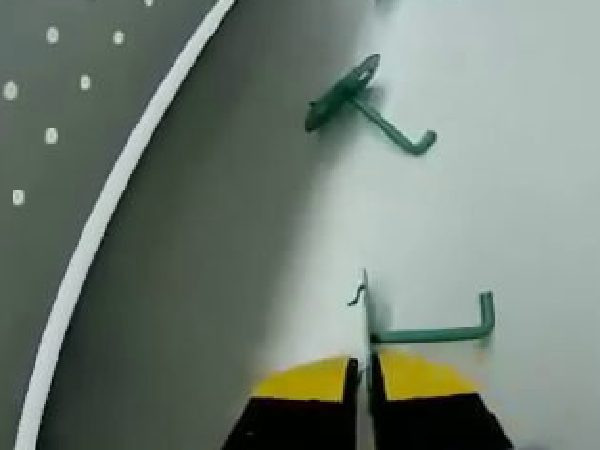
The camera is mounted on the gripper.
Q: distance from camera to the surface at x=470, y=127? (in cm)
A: roughly 15.7 cm
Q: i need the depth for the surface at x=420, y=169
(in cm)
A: roughly 15.3 cm
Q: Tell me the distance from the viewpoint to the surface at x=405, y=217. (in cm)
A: roughly 14.7 cm
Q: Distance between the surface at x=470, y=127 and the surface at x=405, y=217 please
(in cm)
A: roughly 5.1 cm
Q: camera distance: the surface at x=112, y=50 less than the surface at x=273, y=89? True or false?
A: true
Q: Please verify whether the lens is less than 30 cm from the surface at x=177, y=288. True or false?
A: true
